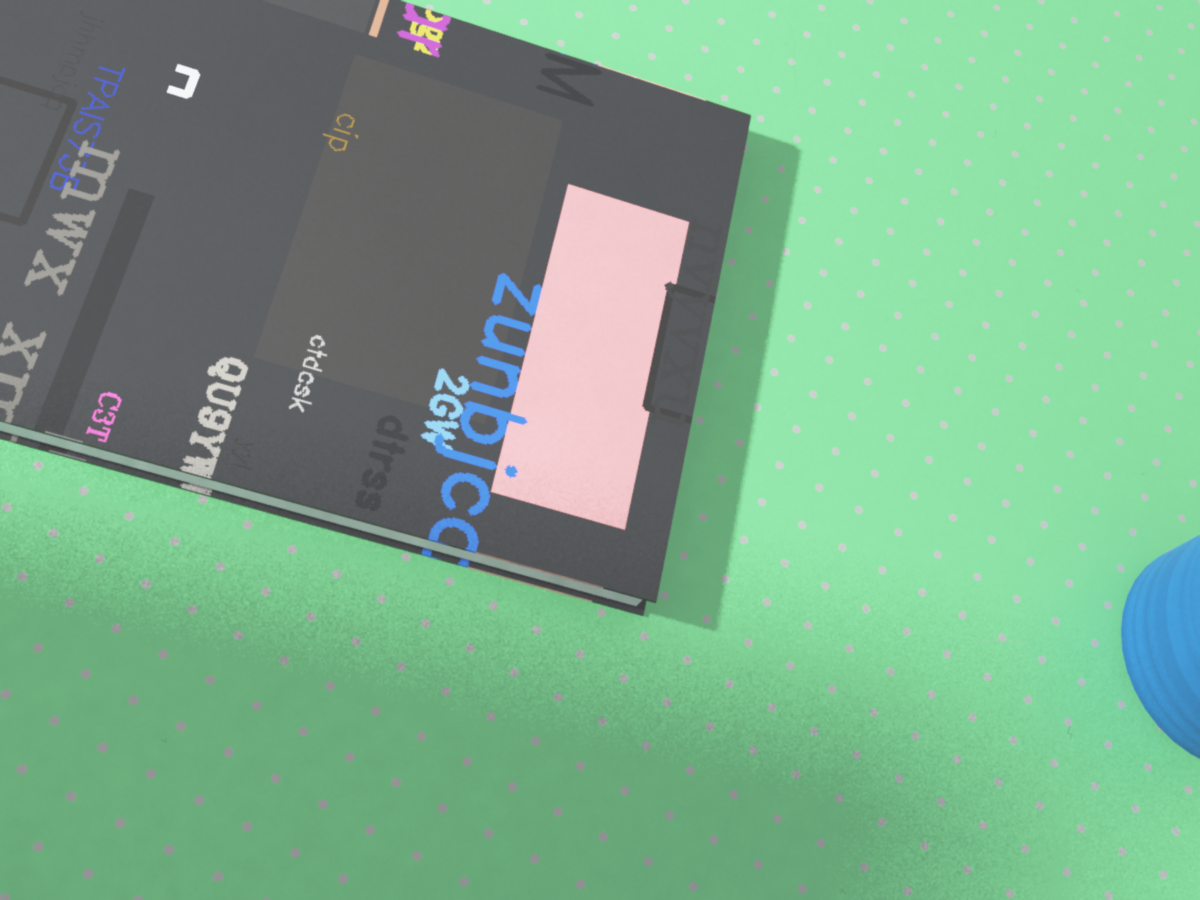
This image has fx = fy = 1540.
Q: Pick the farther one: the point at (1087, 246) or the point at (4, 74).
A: point at (1087, 246)
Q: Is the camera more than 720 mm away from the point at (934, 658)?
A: Nope.
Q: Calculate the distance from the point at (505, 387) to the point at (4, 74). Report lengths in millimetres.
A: 127
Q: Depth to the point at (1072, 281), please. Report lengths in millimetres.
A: 394
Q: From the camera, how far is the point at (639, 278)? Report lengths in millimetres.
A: 350
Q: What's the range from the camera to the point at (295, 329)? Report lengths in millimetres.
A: 325
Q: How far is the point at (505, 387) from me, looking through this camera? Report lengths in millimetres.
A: 332
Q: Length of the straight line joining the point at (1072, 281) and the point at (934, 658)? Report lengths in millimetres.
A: 112
